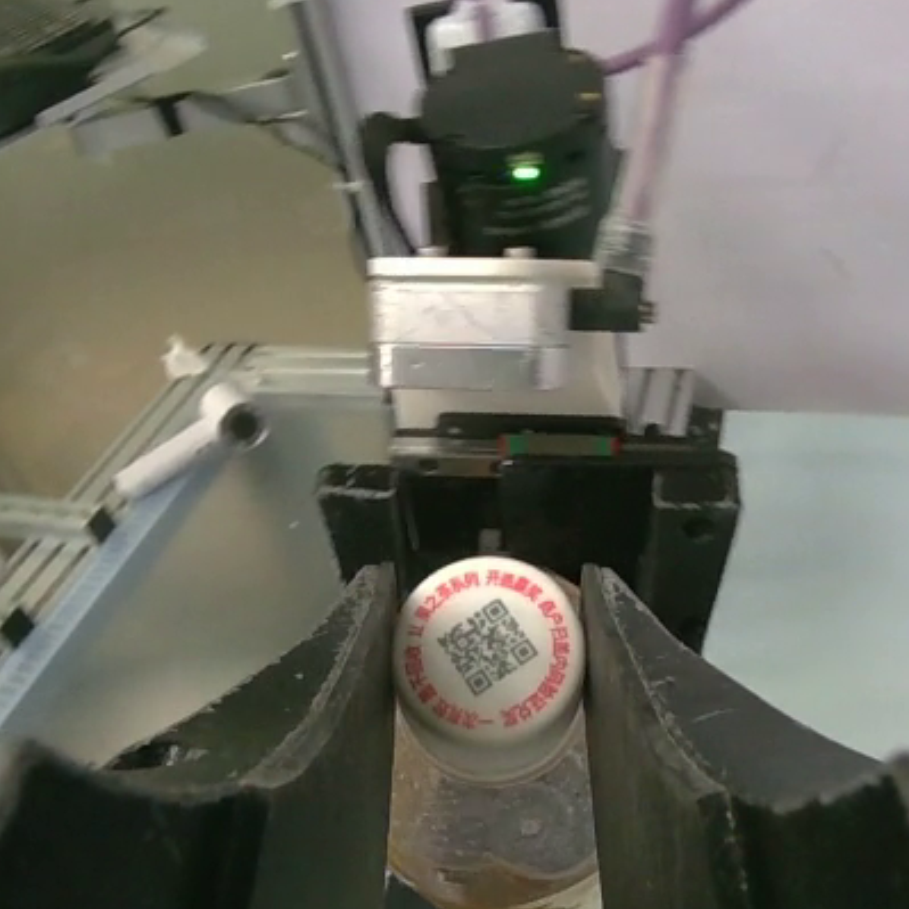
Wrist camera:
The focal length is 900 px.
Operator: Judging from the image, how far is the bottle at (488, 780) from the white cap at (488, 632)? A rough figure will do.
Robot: Roughly 1 in.
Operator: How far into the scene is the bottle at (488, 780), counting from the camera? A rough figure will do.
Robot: Roughly 5 in.
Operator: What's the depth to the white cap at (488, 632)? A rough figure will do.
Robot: Roughly 5 in.
